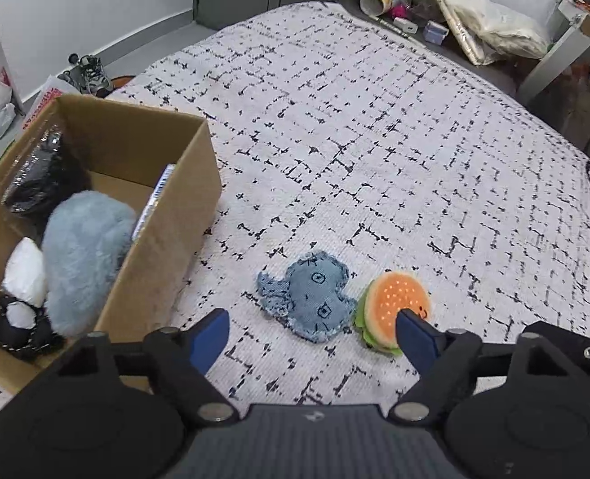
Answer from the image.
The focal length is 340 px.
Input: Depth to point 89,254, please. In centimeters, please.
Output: 16.7 cm
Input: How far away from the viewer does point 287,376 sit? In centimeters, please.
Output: 21.4 cm
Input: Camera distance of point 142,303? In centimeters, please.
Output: 16.7 cm
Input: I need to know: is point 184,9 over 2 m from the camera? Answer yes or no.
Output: no
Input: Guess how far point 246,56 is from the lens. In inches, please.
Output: 15.2 in
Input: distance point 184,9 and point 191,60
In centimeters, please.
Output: 127.1 cm
